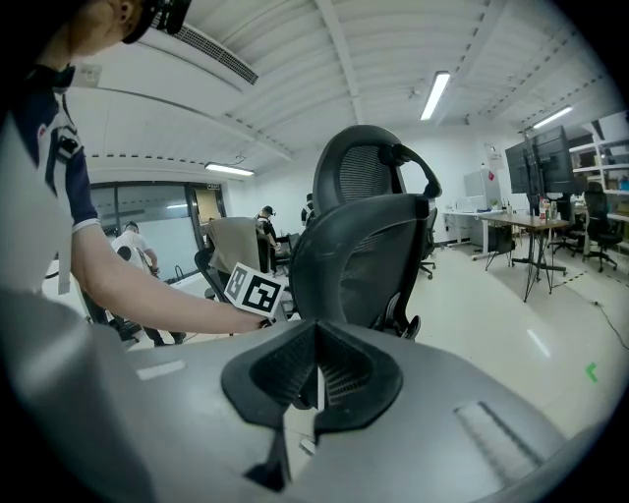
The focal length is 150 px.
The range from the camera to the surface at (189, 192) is 259.5 cm.
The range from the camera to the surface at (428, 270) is 173.2 cm.
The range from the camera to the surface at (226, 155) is 255.4 cm.
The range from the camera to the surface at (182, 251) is 249.4 cm.
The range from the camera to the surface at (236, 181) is 349.6 cm.
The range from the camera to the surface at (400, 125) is 241.1 cm.
